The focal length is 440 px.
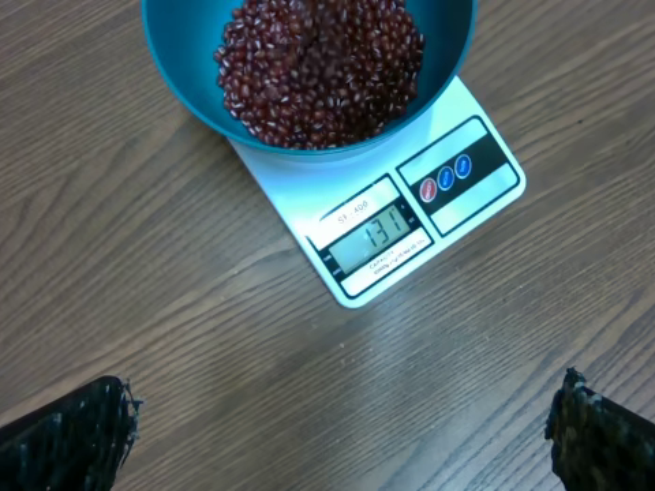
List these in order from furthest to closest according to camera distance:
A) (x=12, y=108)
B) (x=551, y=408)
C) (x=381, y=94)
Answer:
1. (x=12, y=108)
2. (x=551, y=408)
3. (x=381, y=94)

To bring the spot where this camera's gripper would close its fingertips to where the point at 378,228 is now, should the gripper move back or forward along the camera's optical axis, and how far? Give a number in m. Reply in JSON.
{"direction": "forward", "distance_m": 0.193}

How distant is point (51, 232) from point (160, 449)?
0.544 feet

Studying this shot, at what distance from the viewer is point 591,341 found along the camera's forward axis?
0.293 meters

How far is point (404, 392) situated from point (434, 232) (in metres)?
0.108

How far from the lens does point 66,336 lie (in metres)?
0.304

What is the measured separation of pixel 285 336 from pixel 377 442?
0.092 meters

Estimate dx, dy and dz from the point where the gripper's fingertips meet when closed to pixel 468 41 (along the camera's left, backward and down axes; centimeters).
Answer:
(-6.7, -11.9, -13.4)

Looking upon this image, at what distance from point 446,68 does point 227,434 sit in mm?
260

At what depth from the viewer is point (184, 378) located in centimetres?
29.7

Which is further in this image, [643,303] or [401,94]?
[643,303]

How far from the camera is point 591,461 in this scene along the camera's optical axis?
0.262ft

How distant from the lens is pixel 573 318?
295 mm

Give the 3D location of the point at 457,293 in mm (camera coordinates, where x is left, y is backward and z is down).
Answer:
(-89, -299, 33)

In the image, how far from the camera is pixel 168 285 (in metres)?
0.306

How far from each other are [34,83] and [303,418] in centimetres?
30.6

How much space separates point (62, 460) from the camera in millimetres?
77

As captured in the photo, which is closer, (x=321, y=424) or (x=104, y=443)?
(x=104, y=443)

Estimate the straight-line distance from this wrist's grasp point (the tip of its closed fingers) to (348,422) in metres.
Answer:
0.212

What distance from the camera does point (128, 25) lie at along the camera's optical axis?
0.333 m

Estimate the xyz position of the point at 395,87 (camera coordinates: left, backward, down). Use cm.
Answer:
(-4.1, -26.5, -9.5)

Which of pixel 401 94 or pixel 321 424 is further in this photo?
pixel 321 424

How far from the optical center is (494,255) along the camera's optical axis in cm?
30.2

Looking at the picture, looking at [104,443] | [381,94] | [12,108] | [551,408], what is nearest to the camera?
[104,443]

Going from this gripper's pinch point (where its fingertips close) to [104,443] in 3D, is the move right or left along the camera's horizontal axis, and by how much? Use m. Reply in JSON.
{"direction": "left", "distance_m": 0.047}

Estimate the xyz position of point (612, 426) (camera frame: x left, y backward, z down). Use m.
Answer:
(-0.049, -0.074, 0.031)

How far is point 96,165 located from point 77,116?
0.040 metres
